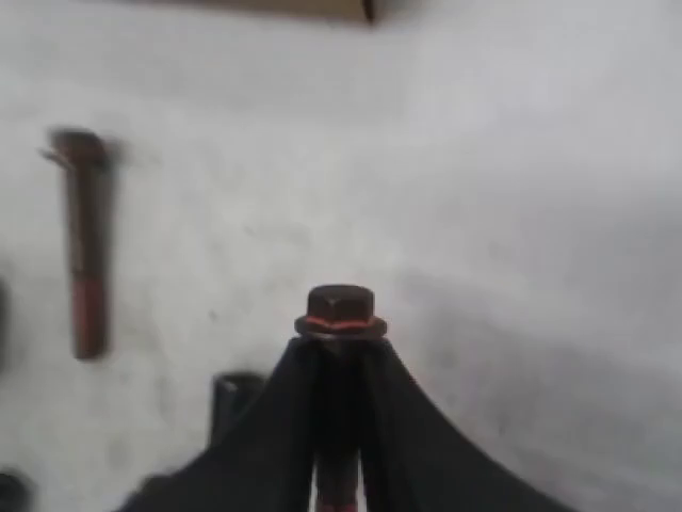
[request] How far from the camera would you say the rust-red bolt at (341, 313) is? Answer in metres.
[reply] 0.113 metres
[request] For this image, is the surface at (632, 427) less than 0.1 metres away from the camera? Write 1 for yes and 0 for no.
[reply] 0
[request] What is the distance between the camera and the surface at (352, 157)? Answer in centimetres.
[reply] 18.5 centimetres
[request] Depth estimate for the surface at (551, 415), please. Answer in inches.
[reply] 6.7 inches
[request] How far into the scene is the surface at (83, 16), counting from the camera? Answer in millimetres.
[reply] 205 millimetres
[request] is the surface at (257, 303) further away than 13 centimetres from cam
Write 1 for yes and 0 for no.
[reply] 1
